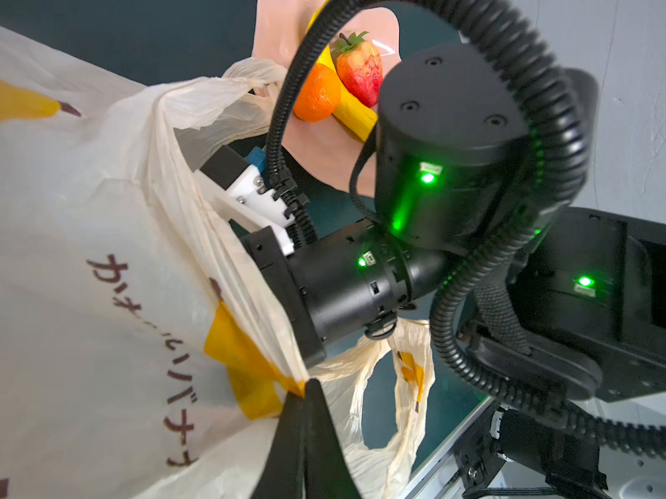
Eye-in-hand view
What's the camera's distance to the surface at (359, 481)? 18.1 centimeters
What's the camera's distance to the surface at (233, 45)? 30.5 centimeters
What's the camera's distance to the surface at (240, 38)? 31.1 centimeters
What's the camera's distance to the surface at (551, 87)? 6.7 centimeters
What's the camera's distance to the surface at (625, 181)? 50.5 centimeters
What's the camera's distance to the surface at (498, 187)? 10.1 centimeters
